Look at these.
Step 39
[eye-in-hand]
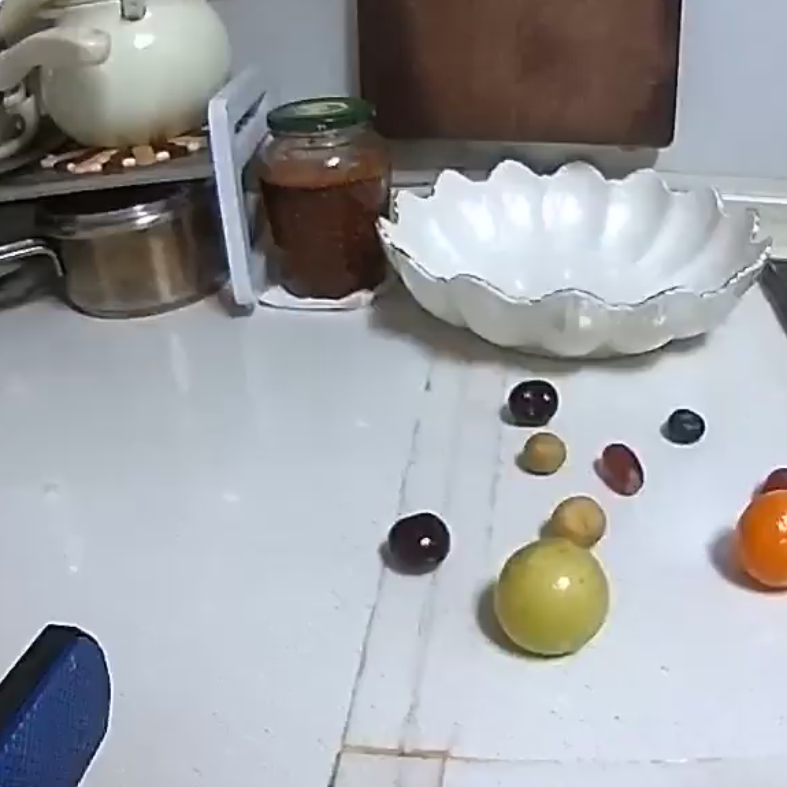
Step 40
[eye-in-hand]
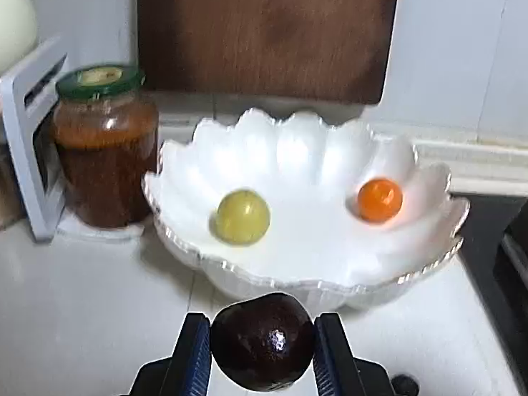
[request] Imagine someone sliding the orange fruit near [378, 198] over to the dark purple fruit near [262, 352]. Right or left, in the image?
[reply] Left
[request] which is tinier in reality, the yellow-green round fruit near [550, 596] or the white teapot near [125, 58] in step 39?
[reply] The yellow-green round fruit
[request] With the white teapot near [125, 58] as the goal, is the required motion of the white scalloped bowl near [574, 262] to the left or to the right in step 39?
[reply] Left
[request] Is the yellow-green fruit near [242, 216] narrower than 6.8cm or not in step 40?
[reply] Yes
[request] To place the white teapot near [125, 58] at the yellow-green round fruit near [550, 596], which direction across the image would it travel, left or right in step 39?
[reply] Right
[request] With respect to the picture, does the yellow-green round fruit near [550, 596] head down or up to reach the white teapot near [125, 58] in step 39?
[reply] Up
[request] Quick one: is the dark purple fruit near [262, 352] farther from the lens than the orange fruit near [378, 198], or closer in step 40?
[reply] Closer
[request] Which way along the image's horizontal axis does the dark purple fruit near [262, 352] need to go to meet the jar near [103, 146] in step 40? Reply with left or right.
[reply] Left
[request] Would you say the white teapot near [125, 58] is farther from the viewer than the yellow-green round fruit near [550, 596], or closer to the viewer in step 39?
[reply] Farther
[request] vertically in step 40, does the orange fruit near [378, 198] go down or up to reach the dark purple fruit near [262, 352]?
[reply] Down
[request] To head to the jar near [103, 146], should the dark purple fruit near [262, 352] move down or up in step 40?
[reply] Up
